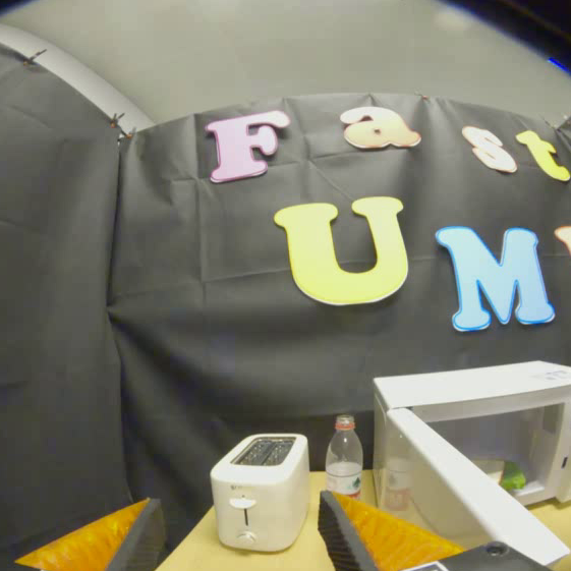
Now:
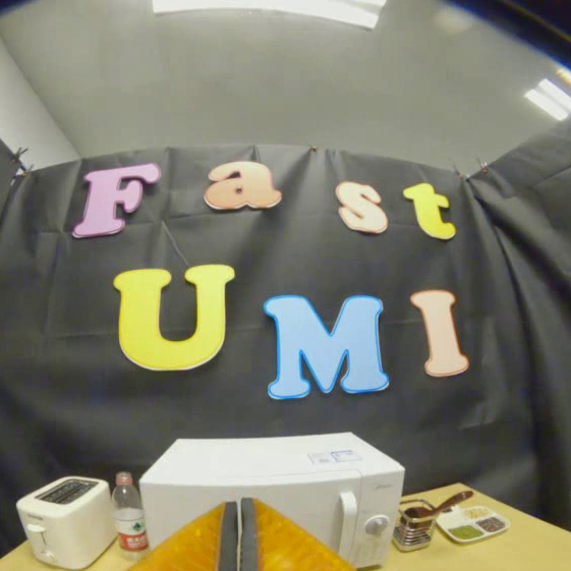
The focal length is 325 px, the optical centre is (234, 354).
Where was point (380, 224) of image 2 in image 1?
[510, 164]
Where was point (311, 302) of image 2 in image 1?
[477, 233]
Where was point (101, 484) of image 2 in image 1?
[299, 439]
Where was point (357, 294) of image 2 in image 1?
[513, 227]
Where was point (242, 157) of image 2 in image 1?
[364, 103]
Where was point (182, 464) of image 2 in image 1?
[417, 391]
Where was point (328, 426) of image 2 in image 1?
[513, 357]
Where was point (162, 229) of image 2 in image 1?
[310, 168]
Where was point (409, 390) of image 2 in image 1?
[570, 322]
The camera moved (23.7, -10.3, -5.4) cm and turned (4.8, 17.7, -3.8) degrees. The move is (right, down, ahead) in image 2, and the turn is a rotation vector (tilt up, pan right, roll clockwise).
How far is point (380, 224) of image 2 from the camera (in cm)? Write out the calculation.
Match in image 1: (510, 164)
Lens distortion: too large to triangulate
Depth by eye ≈ 98.8 cm
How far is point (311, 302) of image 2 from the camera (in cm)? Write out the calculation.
Match in image 1: (477, 233)
Lens distortion: too large to triangulate
Depth by eye ≈ 92.2 cm
